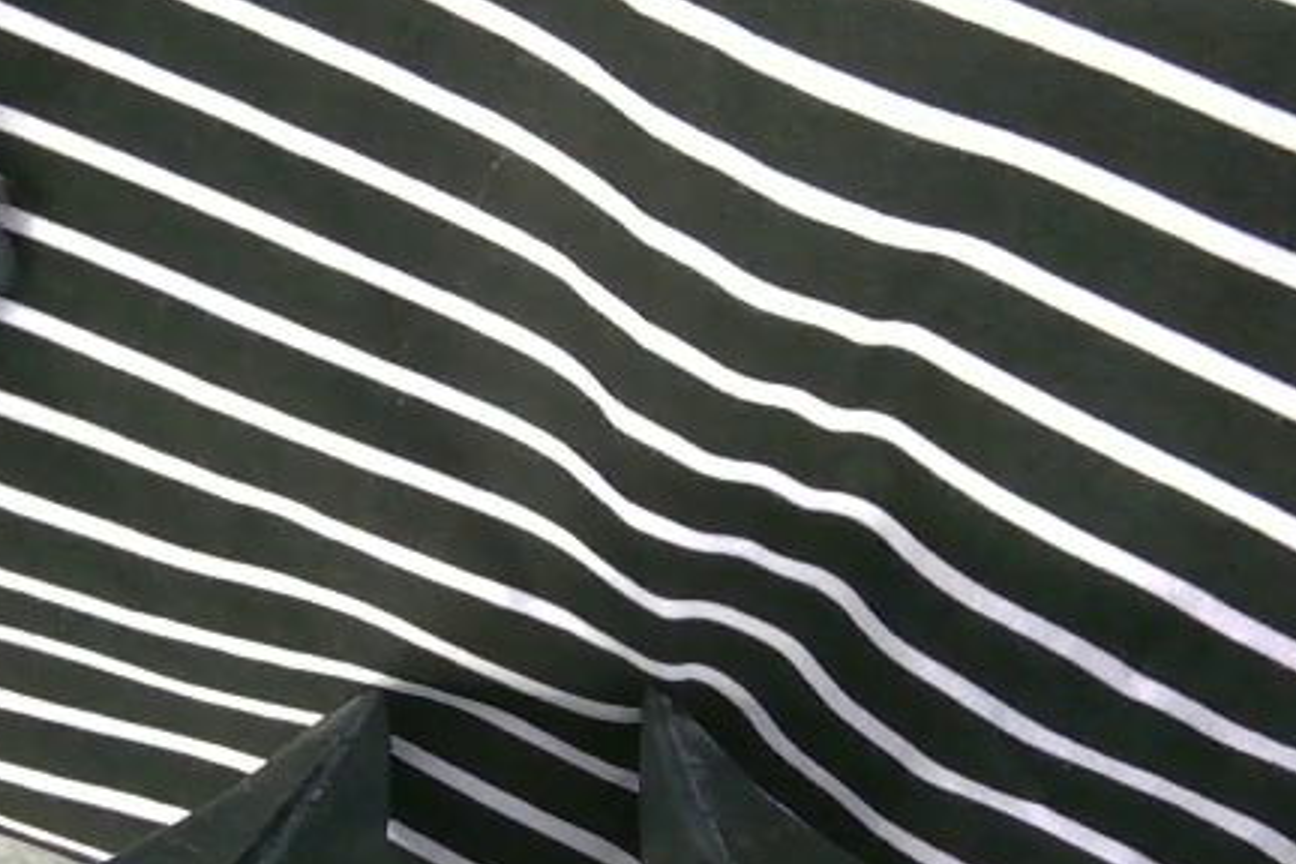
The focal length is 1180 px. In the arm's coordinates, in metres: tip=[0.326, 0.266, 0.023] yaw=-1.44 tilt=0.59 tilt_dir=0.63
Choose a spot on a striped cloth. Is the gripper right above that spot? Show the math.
Striped cloth: pixel (883, 310)
Going straight down, the gripper lands at: (537, 693)
Error right in the image ≈ 0.041 m
Error up in the image ≈ 0.053 m
Image right, in the arm's axes = (cos(yaw), sin(yaw)) = (cos(-1.44), sin(-1.44)) = (0.130, -0.991)
Image up, in the arm's axes = (-sin(yaw), cos(yaw)) = (0.991, 0.130)
Move = error right · image right + error up · image up = 0.041 · (0.130, -0.991) + 0.053 · (0.991, 0.130) = (0.058, -0.034) m
Target = tip + move = (0.326, 0.266) + (0.058, -0.034) = (0.384, 0.232) m
Distance to move = √(0.058² + (-0.034)²) = 0.067 m
Lined up (within 0.02 m)? 0.067 ≥ 0.02, so no
